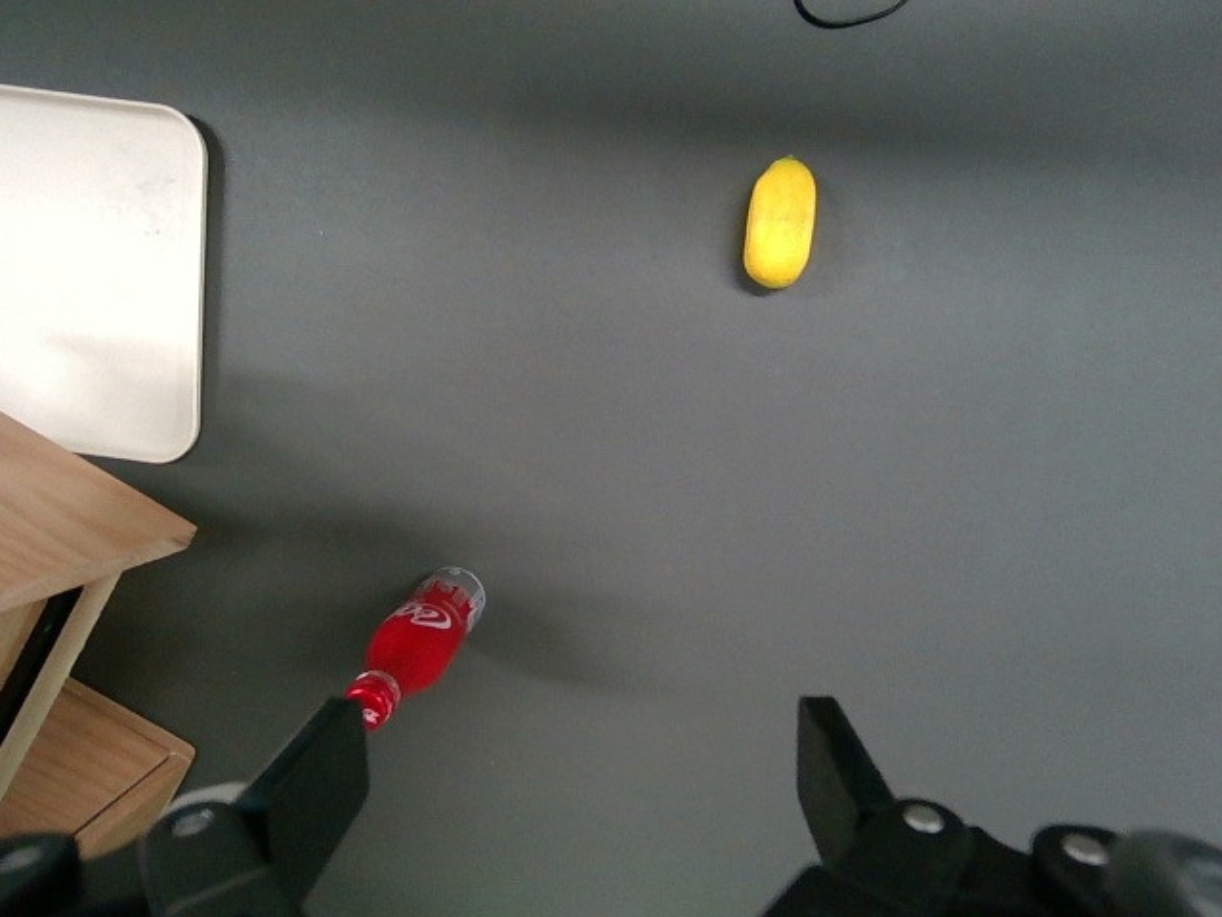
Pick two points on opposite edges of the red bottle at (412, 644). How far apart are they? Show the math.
Real span ≈ 5.2 cm
Edges: (387, 618), (442, 674)
Span in pixels = √((442 − 387)² + (674 − 618)²) = 78 px
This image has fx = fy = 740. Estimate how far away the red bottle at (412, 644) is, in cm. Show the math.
Depth = focal length × real span ÷ span in pixels = 740 × 5.2 ÷ 78 = 49.3 cm
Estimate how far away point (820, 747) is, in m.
0.119
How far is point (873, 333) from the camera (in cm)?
55.5
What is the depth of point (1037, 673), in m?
0.594
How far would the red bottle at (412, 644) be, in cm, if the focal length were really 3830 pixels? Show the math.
Depth = focal length × real span ÷ span in pixels = 3830 × 5.2 ÷ 78 = 255.3 cm
